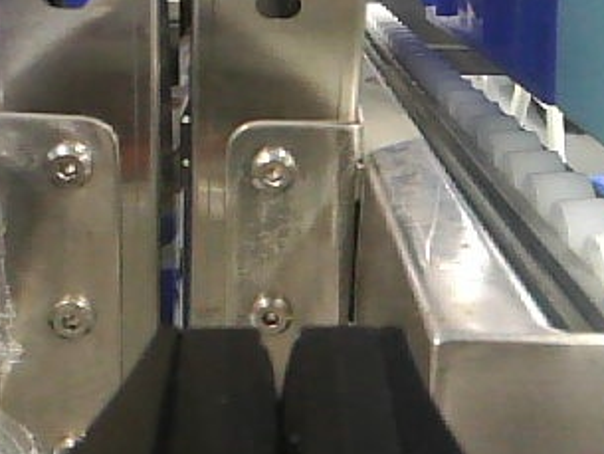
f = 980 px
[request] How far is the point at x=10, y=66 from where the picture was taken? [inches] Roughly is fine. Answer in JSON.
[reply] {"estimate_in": 10}
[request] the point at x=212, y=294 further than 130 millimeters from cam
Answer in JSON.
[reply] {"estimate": true}
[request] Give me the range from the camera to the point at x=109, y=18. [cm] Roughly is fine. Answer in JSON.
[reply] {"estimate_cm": 24}
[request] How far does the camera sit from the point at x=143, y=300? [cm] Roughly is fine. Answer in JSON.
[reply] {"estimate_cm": 30}
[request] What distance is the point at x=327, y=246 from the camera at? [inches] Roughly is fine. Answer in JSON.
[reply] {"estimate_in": 12}
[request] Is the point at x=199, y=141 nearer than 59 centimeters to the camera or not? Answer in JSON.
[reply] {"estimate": true}
